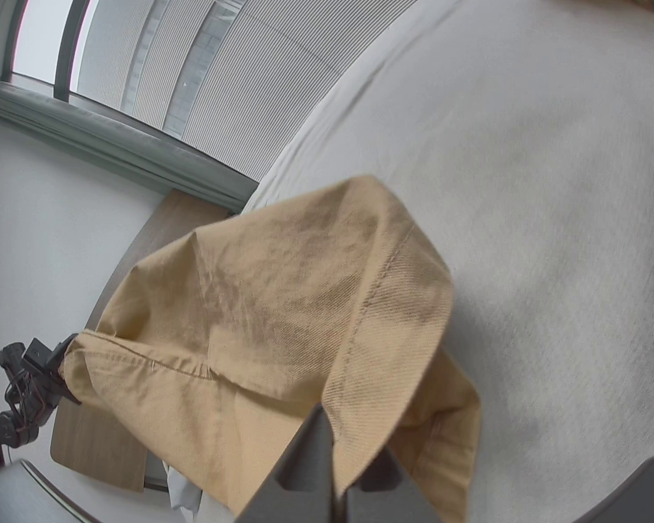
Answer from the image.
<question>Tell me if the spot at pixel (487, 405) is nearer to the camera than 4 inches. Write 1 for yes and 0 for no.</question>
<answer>1</answer>
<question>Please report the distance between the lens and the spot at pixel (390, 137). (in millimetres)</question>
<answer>It's 197 millimetres away.</answer>
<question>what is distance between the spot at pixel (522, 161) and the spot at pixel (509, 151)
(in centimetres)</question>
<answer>That's roughly 1.1 centimetres.</answer>
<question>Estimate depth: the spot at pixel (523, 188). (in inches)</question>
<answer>Close to 3.0 inches.</answer>
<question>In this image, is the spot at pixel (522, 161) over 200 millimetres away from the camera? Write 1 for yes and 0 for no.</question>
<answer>0</answer>
